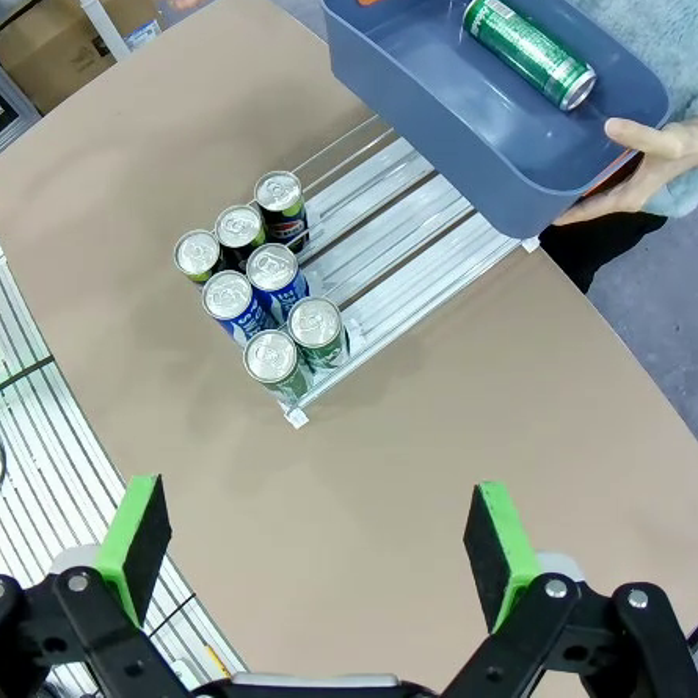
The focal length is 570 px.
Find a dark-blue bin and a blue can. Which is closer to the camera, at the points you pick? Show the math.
Dark-blue bin: pixel (374, 8), depth ≈ 48.1 cm
Blue can: pixel (231, 301), depth ≈ 55.7 cm
Compare the depths: 48.1 < 55.7
Closer to the camera: dark-blue bin
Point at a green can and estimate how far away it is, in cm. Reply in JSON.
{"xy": [565, 79], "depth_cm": 43.0}
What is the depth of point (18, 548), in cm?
80.2
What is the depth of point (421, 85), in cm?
39.9
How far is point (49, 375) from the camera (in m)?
0.86
